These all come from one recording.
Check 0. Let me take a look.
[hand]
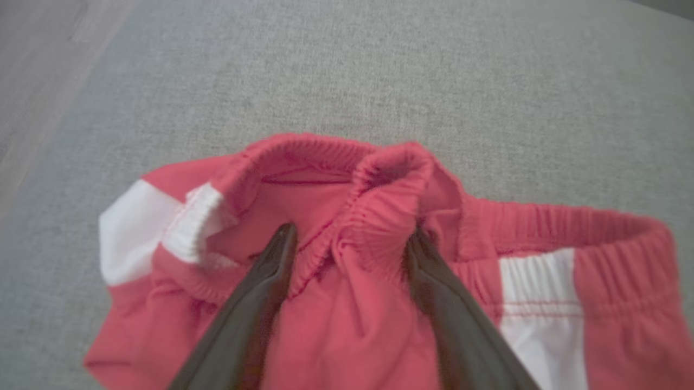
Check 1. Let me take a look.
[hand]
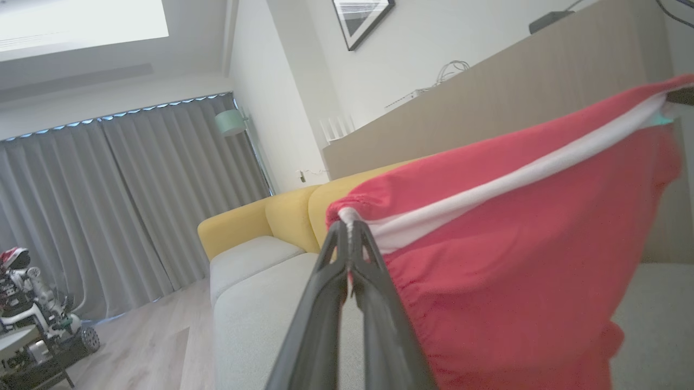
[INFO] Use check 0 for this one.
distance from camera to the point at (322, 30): 14.6 centimeters
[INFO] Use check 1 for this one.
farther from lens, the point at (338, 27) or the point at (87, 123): the point at (87, 123)
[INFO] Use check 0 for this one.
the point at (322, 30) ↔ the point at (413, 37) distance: 5.1 centimeters
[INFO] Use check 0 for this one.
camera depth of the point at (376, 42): 14.3 centimeters
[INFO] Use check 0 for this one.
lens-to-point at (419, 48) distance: 14.1 centimeters
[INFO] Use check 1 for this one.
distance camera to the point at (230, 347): 75.3 centimeters
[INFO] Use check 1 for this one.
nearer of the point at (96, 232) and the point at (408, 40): the point at (408, 40)
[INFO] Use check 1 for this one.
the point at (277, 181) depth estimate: 313.7 centimeters
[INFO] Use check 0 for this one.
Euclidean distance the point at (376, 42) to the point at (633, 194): 14.4 centimeters
